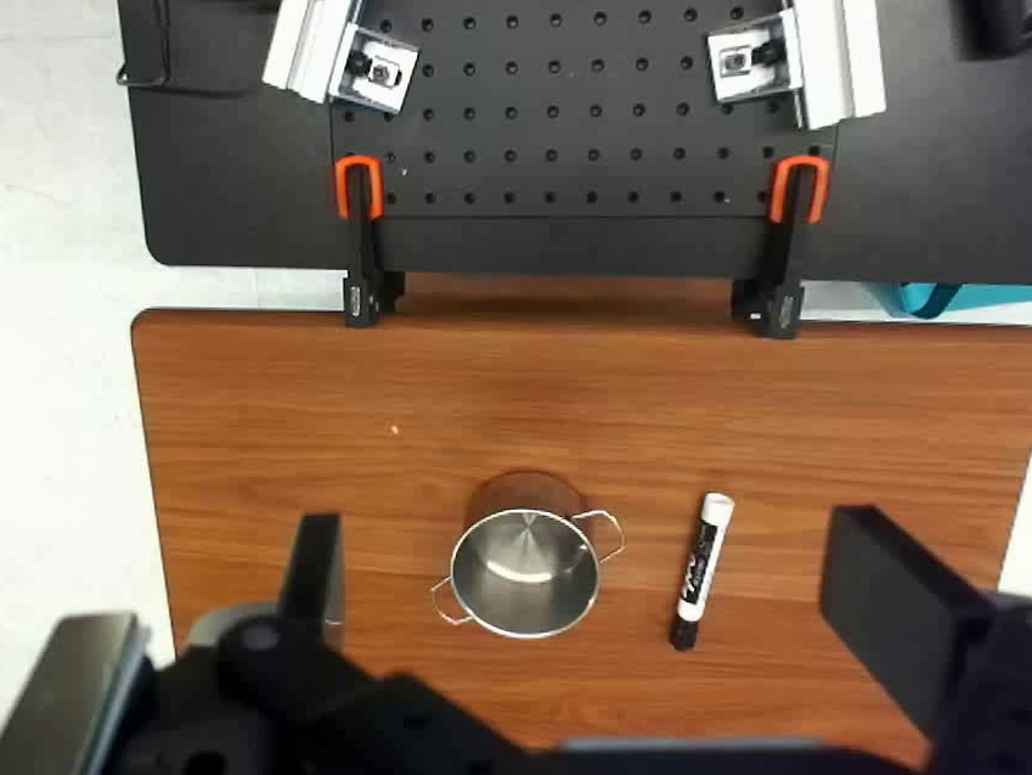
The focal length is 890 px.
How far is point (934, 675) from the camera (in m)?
0.128
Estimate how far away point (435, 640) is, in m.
0.691
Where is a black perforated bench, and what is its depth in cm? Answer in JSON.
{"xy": [554, 110], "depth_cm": 54.8}
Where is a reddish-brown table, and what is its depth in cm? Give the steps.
Position in the image: (264, 413)
Edge pixels: (154, 496), (1009, 531)
Span in the image = √((1009 − 154)² + (531 − 496)²) = 856 px
Physical span ≈ 60.0 cm
Distance from the camera = focal length × physical span ÷ span in the image = 890 × 60.0 ÷ 856 = 62.4 cm
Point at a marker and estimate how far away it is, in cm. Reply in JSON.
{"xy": [701, 571], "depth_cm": 62.6}
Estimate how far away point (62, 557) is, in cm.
168.3
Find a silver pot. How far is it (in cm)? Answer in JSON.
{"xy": [528, 595], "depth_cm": 64.1}
